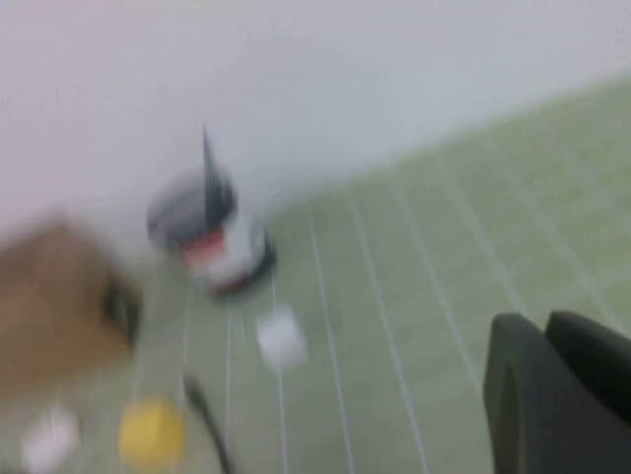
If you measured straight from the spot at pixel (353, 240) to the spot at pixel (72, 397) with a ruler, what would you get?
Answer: 30.1 centimetres
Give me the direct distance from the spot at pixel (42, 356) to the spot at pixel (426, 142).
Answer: 43.6 centimetres
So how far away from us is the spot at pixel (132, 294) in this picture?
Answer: 63.1 centimetres
